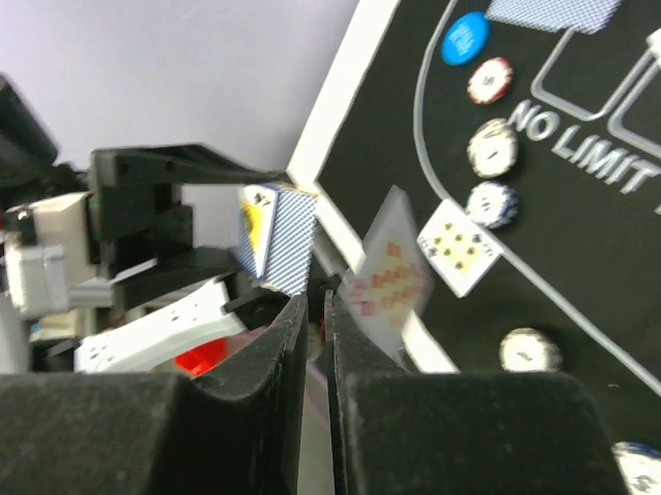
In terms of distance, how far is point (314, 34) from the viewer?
63.3cm

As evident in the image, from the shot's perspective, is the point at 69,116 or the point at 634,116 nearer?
the point at 634,116

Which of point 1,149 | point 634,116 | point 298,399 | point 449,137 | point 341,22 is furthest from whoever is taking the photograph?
point 341,22

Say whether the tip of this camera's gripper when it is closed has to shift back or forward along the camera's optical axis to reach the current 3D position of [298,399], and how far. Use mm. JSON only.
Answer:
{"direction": "back", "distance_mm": 26}

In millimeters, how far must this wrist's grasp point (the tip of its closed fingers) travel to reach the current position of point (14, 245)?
184

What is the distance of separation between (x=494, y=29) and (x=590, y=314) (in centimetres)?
28.2

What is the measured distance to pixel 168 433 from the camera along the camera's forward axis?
3.6cm

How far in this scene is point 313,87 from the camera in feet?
2.27

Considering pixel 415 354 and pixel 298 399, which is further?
pixel 415 354

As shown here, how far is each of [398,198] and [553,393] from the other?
462mm

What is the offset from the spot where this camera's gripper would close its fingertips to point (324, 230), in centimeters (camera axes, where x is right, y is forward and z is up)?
(-0.7, 46.3, 4.9)

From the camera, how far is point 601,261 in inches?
11.95

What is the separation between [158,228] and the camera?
12.50 inches

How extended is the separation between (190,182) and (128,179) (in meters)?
0.04

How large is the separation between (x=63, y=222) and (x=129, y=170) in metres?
0.05

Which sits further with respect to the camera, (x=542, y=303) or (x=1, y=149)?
(x=542, y=303)

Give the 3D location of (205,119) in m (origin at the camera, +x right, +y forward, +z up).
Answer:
(-0.206, 0.649, 0.210)

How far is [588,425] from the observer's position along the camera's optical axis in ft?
0.10

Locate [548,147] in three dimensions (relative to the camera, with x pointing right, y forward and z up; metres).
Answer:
(0.184, 0.343, 0.087)

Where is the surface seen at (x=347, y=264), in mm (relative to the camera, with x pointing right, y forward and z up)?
(20, 565, -21)

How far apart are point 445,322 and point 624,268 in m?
0.17

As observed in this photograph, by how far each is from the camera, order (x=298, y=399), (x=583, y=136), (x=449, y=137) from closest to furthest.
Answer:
(x=298, y=399) < (x=583, y=136) < (x=449, y=137)

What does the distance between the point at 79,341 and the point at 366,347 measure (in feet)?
1.70

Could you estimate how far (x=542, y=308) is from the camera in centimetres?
33.7

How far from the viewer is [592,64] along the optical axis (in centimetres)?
31.9

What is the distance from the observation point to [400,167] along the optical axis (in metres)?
0.49

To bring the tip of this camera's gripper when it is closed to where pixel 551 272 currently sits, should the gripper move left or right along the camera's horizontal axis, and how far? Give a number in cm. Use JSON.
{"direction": "right", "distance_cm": 18.6}
